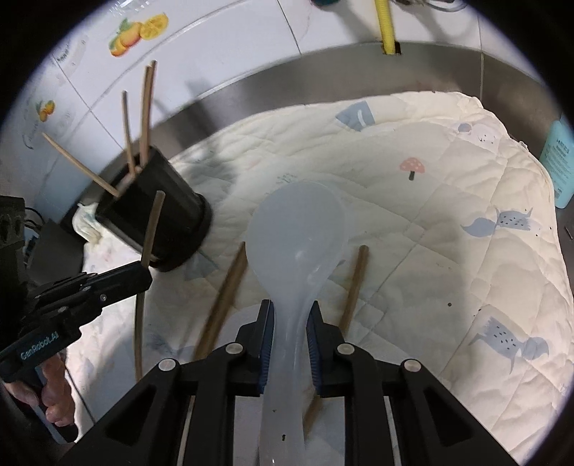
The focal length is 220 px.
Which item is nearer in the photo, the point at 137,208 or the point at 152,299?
the point at 137,208

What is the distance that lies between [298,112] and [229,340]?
0.879 ft

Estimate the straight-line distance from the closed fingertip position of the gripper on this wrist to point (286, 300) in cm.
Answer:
1.0

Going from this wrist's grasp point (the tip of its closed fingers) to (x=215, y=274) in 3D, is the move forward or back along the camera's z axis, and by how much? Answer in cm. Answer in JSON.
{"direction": "forward", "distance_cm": 7.6}

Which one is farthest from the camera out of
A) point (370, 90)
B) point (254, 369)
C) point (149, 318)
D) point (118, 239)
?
point (118, 239)

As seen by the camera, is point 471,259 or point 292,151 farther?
point 292,151

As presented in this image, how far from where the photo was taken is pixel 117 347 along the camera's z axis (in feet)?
0.65

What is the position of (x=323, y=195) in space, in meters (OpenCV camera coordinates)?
(0.026, -0.036, 0.152)

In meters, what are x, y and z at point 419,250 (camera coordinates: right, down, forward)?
(0.101, 0.003, 0.148)

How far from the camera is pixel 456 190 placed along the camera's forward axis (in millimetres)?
157

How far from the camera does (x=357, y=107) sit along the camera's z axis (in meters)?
0.22

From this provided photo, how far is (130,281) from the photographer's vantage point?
117mm

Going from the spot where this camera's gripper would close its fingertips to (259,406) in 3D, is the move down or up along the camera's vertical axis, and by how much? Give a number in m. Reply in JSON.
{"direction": "down", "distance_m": 0.078}

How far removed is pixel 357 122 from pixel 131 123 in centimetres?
34.2

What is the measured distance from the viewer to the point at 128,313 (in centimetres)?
22.1

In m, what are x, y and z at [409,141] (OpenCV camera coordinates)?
(0.138, -0.120, 0.201)

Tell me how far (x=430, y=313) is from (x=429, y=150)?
174mm

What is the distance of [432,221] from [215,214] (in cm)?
22.8

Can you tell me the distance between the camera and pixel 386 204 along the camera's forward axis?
0.586ft

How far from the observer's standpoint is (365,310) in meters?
0.14

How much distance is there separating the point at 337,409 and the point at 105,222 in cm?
25.0

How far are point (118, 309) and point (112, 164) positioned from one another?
9.70 inches

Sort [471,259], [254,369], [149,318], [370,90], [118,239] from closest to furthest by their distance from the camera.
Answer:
[254,369] < [471,259] < [149,318] < [370,90] < [118,239]

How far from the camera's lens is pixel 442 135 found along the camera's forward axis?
0.613 feet

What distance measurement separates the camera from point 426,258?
0.467ft

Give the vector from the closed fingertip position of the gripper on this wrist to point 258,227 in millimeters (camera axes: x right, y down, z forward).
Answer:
(-21, -50, 20)
